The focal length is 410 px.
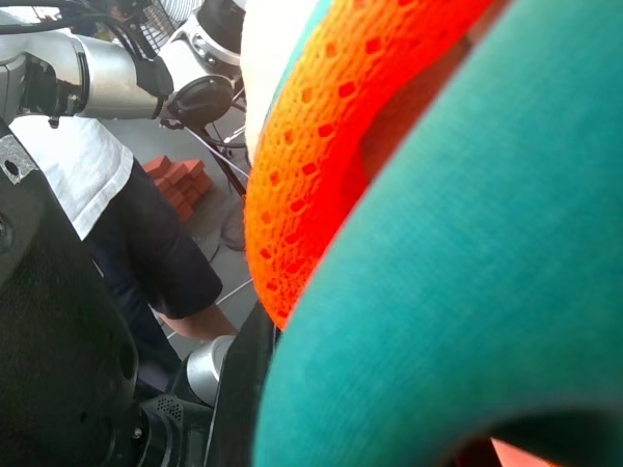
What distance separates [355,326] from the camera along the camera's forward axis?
2.05 inches

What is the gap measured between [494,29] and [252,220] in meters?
0.041

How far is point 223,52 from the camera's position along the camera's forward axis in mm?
357

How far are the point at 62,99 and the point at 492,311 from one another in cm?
33.7

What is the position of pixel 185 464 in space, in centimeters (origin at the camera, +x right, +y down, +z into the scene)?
(-9.4, 17.2, 29.8)

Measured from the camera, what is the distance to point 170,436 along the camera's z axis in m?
0.307

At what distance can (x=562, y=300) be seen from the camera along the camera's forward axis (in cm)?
5.0

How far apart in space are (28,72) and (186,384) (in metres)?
0.314

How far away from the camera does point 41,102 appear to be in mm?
284

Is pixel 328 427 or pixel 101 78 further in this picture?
pixel 101 78

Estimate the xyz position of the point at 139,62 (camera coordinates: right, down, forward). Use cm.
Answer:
(-14.5, -14.5, 34.1)

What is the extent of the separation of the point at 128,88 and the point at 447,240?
35.4cm

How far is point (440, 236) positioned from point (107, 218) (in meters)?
0.769

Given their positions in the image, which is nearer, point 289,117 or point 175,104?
point 289,117

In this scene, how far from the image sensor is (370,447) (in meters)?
0.054

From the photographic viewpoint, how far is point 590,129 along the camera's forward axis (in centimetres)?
4.5

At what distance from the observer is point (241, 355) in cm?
7.3

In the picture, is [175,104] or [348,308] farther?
[175,104]

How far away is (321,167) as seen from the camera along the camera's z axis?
0.061 m

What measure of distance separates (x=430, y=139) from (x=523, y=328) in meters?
0.026

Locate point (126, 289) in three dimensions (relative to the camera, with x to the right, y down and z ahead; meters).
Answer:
(-0.338, 0.101, 0.734)
